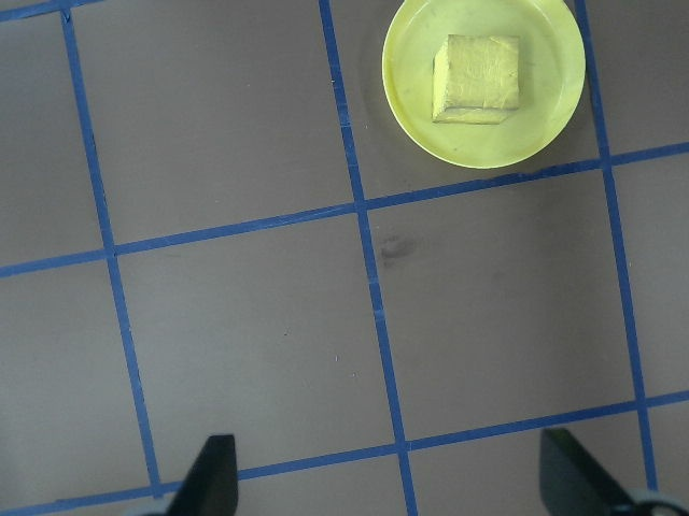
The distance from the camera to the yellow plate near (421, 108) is 0.470 metres.
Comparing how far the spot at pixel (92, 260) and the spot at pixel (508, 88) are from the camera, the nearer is the spot at pixel (508, 88).
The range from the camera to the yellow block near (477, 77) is 0.414 metres.
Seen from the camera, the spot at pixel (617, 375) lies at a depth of 0.487 metres.
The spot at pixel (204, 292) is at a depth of 0.481 metres.
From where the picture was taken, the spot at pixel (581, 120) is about 0.474 metres away.
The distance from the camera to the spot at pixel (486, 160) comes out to 0.466 metres.
